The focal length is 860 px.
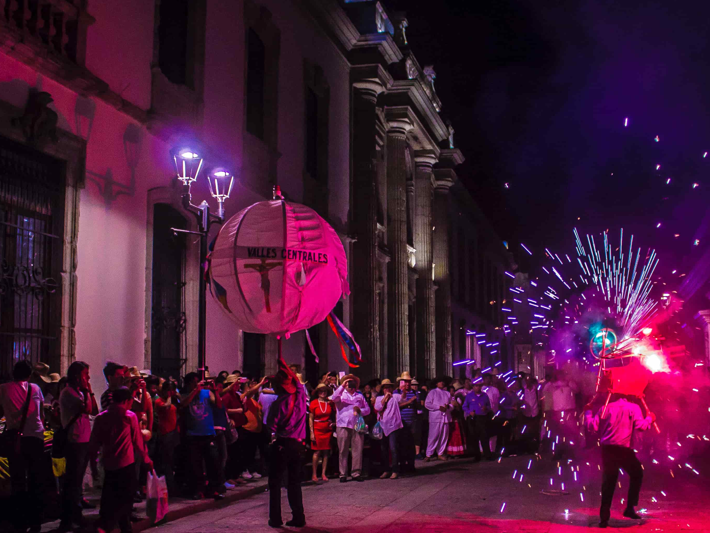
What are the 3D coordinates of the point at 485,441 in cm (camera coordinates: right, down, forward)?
(284, 381, 1850)

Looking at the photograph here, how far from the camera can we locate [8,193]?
465 inches

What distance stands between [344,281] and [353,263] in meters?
15.9

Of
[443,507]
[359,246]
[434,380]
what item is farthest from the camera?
[359,246]

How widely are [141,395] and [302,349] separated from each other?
39.8ft

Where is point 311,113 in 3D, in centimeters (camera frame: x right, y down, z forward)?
(-115, -406, 2335)

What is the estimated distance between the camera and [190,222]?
16285 millimetres

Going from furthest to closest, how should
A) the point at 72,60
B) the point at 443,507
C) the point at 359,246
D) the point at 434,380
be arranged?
the point at 359,246
the point at 434,380
the point at 72,60
the point at 443,507

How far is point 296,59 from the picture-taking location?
2207 centimetres

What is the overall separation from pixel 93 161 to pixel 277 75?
802 cm

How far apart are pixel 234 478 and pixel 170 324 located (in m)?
3.75

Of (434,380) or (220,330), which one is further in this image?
(434,380)

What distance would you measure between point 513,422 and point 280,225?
12.8 metres

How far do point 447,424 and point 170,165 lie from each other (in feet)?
25.3

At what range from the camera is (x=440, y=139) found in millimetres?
35213

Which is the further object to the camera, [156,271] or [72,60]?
[156,271]

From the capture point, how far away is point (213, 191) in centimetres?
1687

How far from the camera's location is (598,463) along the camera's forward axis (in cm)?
1607

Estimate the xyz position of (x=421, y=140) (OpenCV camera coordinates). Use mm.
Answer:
(2590, -4856, 33360)

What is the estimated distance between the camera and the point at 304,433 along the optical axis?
9.87 m

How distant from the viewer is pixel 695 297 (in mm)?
40038

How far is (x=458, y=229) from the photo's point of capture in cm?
4272
